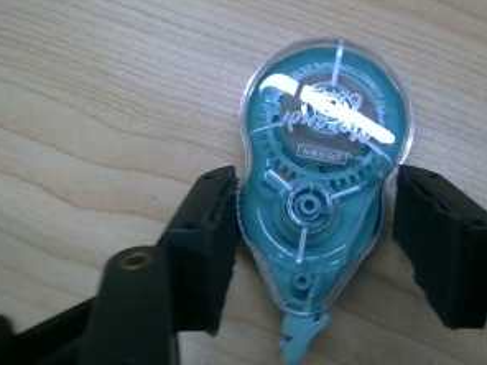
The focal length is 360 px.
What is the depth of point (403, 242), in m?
0.088
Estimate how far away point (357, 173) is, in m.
0.090
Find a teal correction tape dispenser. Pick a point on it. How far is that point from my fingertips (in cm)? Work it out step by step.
Where the fingertips would meet: at (313, 195), depth: about 11.2 cm
Teal correction tape dispenser: at (324, 135), depth: about 9.2 cm
Forward = object depth - fingertip depth = 9.2 - 11.2 = -2.0 cm
Right of the fingertips: about 0.1 cm
Down from the fingertips: about -1.7 cm
Total distance = sqrt(forward^2 + right^2 + down^2) = sqrt((-2.0)^2 + 0.1^2 + (-1.7)^2) = 2.6 cm
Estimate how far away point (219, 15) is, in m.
0.129
